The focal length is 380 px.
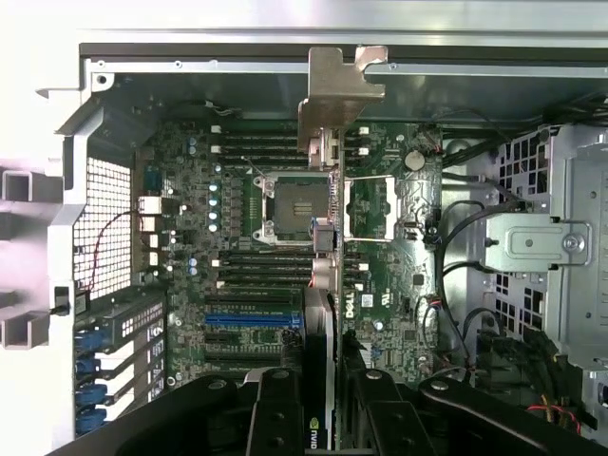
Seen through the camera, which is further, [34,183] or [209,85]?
[34,183]

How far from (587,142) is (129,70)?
351 mm

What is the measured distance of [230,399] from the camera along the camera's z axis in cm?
9.6

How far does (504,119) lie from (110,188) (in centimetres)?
37.3

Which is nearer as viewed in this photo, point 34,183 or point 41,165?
point 34,183

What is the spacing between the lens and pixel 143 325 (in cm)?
34.0

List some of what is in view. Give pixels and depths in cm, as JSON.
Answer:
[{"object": "motherboard", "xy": [386, 314], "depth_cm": 38.9}]

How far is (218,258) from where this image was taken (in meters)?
0.381

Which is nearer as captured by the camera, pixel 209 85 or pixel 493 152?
pixel 209 85

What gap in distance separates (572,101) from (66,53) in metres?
0.376

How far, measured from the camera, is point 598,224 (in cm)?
30.6

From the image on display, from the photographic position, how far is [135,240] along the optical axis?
360 millimetres

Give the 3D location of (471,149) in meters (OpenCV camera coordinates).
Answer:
(0.179, -0.088, 0.395)

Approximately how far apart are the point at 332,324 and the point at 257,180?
0.894 feet

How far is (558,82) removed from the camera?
24.8 centimetres

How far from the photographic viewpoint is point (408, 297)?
15.10 inches

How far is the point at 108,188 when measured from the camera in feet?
1.022

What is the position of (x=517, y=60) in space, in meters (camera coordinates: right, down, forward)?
(0.137, -0.111, 0.237)
